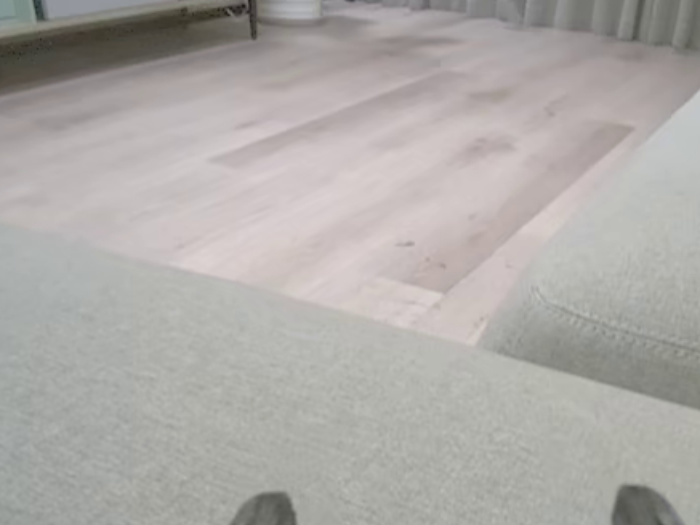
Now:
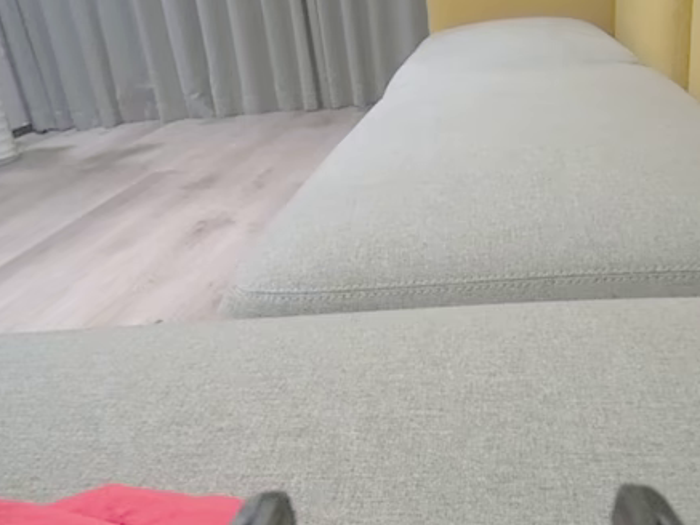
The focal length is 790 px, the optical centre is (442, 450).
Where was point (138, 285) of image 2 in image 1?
[399, 195]
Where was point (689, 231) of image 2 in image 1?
out of view
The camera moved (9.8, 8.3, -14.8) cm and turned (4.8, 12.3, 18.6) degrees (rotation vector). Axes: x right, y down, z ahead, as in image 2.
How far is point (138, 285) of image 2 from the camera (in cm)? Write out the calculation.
In image 1: (399, 195)
Lens distortion: small
With the camera's turn undone = (399, 195) rotated by (-4.8, -12.3, -18.6) degrees = (158, 311)
Shift in y = 311 - 285 = 26 px
Pixels from centre = 311 - 450 = -139 px
Depth = (focal length * move down - pixels from centre * move ahead) / shift = (790 * 8.3 - (-139) * (-14.8)) / 26 = (6557 - 2057.2) / 26 = 4499.8 / 26 = 173.1 cm
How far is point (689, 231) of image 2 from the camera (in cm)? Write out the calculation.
In image 1: out of view, so can't triangulate
Estimated depth: about 64.0 cm
